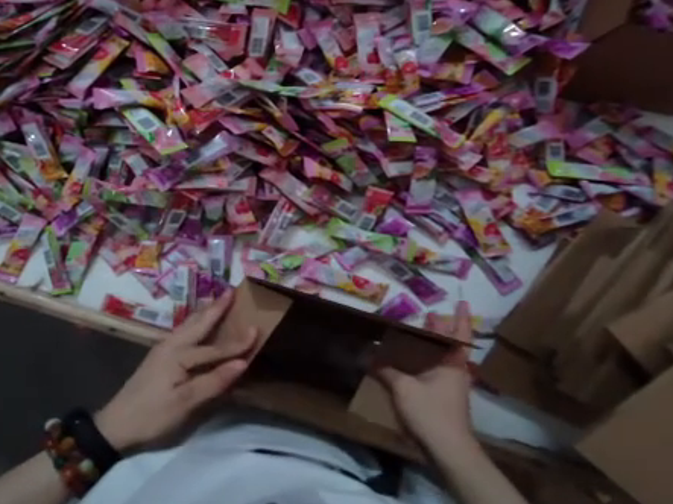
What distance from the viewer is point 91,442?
0.340 m

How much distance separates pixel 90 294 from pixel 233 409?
0.306 meters

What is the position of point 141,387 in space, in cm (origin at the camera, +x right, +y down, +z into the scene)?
(-14.5, 12.8, 36.2)

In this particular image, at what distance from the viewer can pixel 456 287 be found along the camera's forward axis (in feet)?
2.231

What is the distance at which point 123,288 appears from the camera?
0.607 meters

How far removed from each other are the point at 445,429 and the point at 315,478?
0.426 ft

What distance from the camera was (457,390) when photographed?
44.8cm

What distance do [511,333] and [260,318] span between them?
1.075ft

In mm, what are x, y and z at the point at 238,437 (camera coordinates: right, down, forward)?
(-79, 176, 394)

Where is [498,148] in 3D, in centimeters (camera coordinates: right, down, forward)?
(20.1, -18.1, 64.6)

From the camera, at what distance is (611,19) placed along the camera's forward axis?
0.523 meters

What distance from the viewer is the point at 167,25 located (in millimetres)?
449

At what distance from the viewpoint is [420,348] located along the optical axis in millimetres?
489

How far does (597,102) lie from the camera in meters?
0.697

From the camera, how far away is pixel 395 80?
0.561m

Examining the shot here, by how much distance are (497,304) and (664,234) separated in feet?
0.696
